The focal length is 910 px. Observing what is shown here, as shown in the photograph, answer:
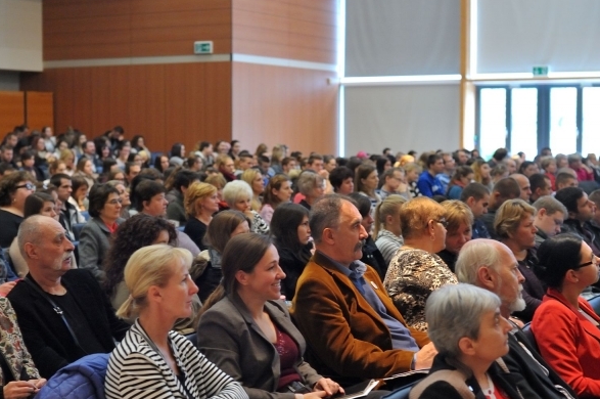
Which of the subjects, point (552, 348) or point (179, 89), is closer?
point (552, 348)

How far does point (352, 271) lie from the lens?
4157 mm

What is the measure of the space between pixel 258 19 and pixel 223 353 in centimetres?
1655

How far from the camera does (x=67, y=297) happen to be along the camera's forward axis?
407 cm

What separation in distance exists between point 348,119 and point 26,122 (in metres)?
7.60

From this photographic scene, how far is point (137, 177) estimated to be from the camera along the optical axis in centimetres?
846

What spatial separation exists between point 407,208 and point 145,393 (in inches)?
80.2

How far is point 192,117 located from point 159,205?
1290cm

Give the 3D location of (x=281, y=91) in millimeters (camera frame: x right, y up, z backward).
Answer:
(-411, 2410, -20283)

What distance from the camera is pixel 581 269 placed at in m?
3.93

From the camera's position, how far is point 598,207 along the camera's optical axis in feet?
26.1

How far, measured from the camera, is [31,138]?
1747 centimetres

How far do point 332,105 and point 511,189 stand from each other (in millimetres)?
14536

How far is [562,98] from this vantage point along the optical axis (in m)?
20.5

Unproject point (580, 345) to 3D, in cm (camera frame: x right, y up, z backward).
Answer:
(119, -62, -384)

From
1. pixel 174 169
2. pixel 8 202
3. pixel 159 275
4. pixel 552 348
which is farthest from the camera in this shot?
pixel 174 169

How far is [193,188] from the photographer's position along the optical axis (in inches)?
270

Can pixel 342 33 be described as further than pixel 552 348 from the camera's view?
Yes

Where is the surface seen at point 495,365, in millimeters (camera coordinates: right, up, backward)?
(672, -572, -3116)

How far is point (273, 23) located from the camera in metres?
19.8

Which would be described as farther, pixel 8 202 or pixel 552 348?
pixel 8 202

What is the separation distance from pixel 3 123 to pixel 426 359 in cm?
1769

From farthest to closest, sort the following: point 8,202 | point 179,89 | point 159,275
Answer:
point 179,89, point 8,202, point 159,275
